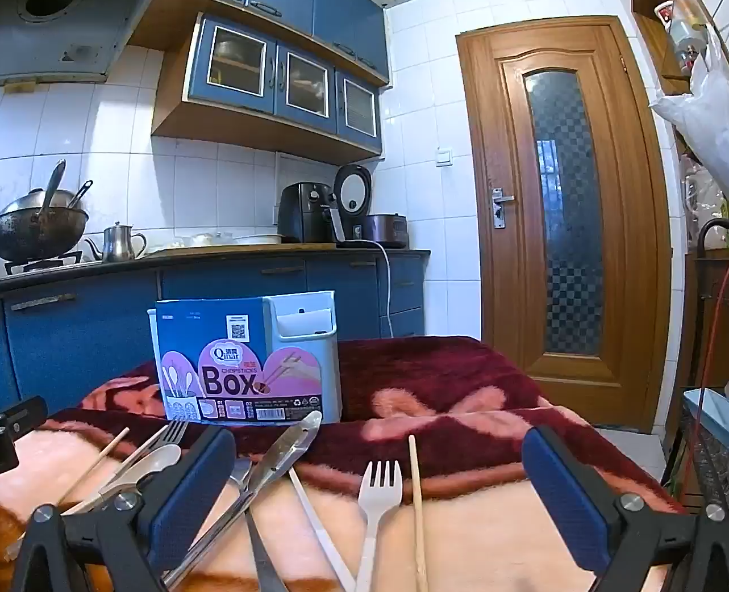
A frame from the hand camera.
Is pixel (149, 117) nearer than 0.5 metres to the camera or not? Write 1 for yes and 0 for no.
0
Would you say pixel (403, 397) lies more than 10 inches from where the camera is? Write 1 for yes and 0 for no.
1
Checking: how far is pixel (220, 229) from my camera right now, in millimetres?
The depth is 1349 millimetres.
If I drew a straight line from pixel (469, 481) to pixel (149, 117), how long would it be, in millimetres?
Estimated: 1487 millimetres.
